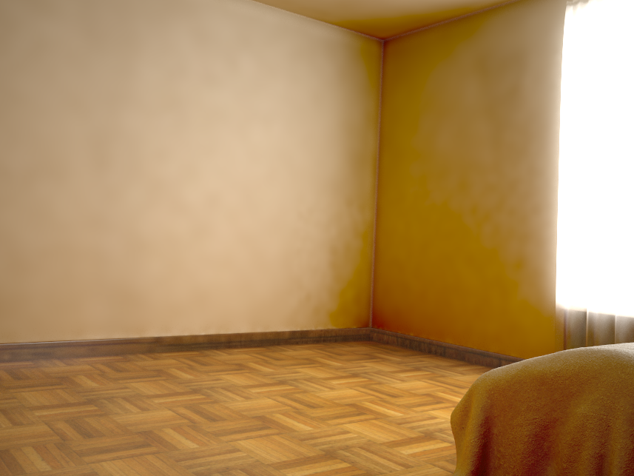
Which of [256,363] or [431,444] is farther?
[256,363]

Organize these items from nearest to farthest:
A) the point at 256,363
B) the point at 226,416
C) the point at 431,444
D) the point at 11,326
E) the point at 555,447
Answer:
the point at 555,447 → the point at 431,444 → the point at 226,416 → the point at 11,326 → the point at 256,363

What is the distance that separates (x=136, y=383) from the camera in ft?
11.0

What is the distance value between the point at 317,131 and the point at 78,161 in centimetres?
185

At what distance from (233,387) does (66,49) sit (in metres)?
2.21

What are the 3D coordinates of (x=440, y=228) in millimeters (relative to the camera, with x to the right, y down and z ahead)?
(903, -74, 4834)

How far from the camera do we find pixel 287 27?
4.79m

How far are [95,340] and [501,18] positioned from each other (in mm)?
3414

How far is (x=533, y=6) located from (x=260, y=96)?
1955mm

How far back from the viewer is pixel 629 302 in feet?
12.0

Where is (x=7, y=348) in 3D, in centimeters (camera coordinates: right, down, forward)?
(-173, 61, 368)

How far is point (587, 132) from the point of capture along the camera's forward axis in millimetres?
3873

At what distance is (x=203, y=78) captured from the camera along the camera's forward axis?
14.3ft

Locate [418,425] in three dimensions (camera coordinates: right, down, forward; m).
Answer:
(0.43, 0.80, 2.91)

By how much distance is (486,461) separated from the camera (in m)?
2.11

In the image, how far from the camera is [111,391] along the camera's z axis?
10.4 feet

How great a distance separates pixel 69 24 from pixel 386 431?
115 inches

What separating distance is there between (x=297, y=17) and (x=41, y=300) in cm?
272

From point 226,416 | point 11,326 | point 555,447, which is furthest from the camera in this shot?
point 11,326

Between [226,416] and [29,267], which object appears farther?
[29,267]

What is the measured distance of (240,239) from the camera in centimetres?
459

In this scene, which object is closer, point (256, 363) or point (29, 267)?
point (29, 267)

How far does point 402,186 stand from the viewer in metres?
5.16
